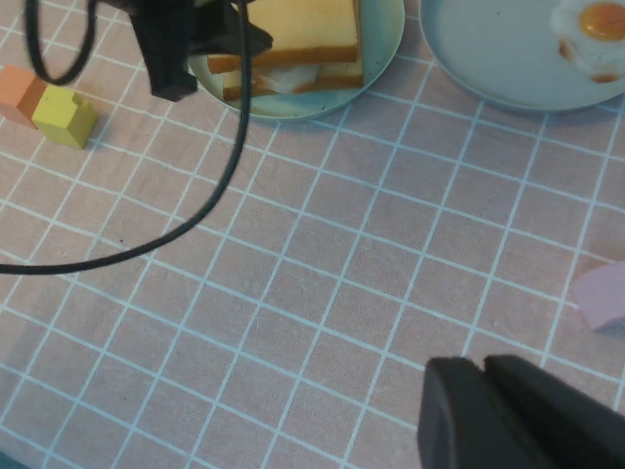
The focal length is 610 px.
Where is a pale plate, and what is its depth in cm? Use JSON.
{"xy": [305, 110], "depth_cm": 50.9}
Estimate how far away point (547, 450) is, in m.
0.084
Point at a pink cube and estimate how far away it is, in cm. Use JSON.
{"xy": [611, 290], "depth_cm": 38.5}
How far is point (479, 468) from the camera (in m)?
0.081
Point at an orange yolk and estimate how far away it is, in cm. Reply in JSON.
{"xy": [602, 26], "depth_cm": 48.1}
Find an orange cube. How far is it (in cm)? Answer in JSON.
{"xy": [15, 92], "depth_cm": 52.5}
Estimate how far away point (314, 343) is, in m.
0.441
